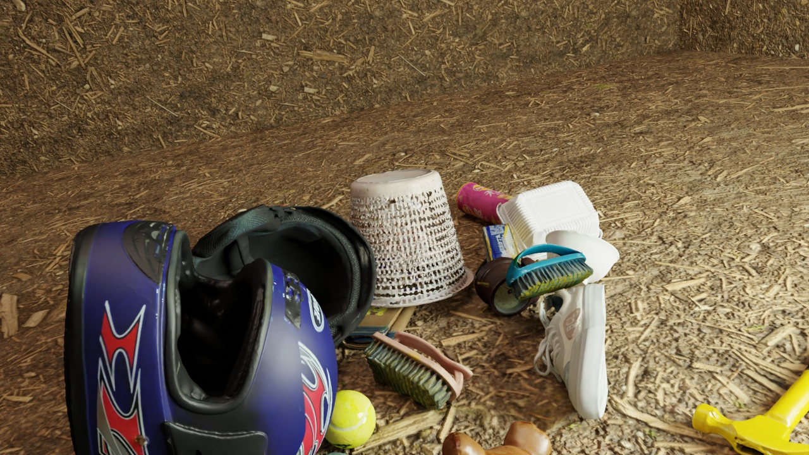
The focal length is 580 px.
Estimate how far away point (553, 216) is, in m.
1.039
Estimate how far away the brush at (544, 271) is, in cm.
84.6
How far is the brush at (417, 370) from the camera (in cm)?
75.0
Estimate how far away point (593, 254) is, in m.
0.896
